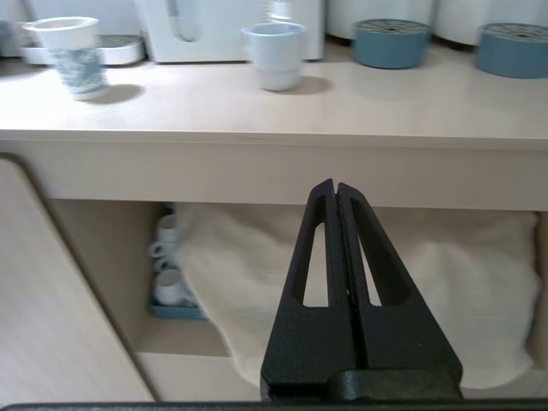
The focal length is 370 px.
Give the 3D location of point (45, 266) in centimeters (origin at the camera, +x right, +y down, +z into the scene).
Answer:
(-34.7, 9.3, 59.6)

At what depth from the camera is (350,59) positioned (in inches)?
24.01

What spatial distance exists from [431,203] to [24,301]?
0.672 m

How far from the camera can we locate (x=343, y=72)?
56.0cm

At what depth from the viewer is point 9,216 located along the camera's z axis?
535 mm

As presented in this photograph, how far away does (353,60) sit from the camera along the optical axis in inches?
23.98

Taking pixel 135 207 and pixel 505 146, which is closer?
pixel 505 146

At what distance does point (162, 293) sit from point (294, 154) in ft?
1.665

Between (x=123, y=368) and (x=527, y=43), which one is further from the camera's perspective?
(x=123, y=368)

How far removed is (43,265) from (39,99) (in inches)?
9.65

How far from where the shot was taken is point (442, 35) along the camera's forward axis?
64.5 cm

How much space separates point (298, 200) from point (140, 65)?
367 mm

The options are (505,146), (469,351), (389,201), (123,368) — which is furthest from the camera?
(123,368)

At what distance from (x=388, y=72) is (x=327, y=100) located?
0.144m

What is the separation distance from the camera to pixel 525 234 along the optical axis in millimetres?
672

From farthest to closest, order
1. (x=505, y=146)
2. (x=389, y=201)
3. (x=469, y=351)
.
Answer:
(x=469, y=351) > (x=389, y=201) > (x=505, y=146)

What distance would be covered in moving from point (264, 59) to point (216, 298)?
1.503ft

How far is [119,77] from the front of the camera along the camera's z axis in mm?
585

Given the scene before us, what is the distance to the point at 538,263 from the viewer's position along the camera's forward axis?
67.8cm

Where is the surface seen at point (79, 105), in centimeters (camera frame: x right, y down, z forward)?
(-24.9, -13.0, 50.4)

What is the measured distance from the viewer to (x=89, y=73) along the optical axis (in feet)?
1.640

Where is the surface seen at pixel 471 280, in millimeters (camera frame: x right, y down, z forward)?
(363, 137, 652)

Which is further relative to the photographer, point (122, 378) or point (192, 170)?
point (122, 378)
